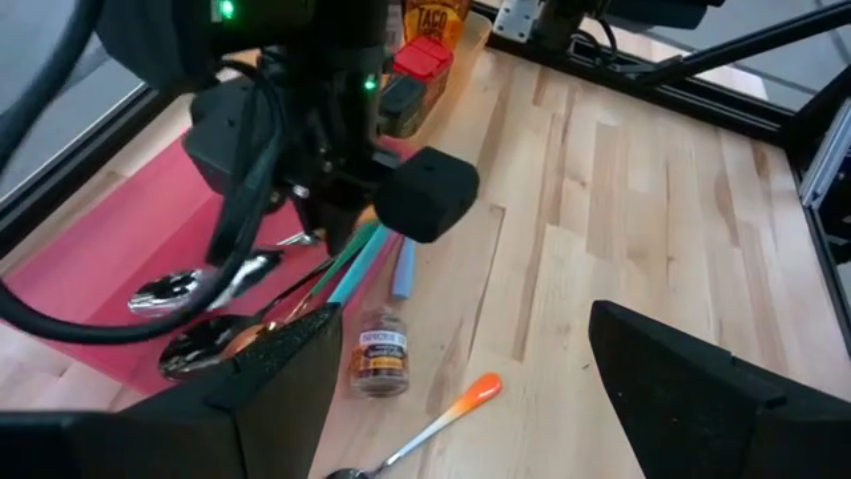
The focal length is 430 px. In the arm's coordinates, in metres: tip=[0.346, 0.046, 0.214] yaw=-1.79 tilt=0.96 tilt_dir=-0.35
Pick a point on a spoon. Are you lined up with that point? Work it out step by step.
Spoon: pixel (486, 387)
Where the gripper would land if lowered vertically: (386, 457)
Gap right in the picture ≈ 0.075 m
Gap up in the picture ≈ 0.050 m
Picture right, in the arm's axes = (cos(yaw), sin(yaw)) = (cos(-1.79), sin(-1.79)) = (-0.217, -0.976)
Picture up, in the arm's axes = (-sin(yaw), cos(yaw)) = (0.976, -0.217)
Move = gap right × picture right + gap up × picture up = 0.075 × (-0.217, -0.976) + 0.050 × (0.976, -0.217) = (0.033, -0.084) m
Goal = tip + move = (0.346, 0.046) + (0.033, -0.084) = (0.379, -0.038) m
Distance to move = √(0.033² + (-0.084)²) = 0.090 m
Lined up (within 0.02 m)? 0.090 ≥ 0.02, so no
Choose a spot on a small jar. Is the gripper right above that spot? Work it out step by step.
Small jar: pixel (379, 354)
Where the gripper would land if lowered vertically: (386, 457)
Gap right in the picture ≈ -0.011 m
Gap up in the picture ≈ 0.058 m
Picture right, in the arm's axes = (cos(yaw), sin(yaw)) = (cos(-1.79), sin(-1.79)) = (-0.217, -0.976)
Picture up, in the arm's axes = (-sin(yaw), cos(yaw)) = (0.976, -0.217)
Move = gap right × picture right + gap up × picture up = -0.011 × (-0.217, -0.976) + 0.058 × (0.976, -0.217) = (0.059, -0.002) m
Goal = tip + move = (0.346, 0.046) + (0.059, -0.002) = (0.405, 0.044) m
Distance to move = √(0.059² + (-0.002)²) = 0.059 m
Lined up (within 0.02 m)? 0.059 ≥ 0.02, so no
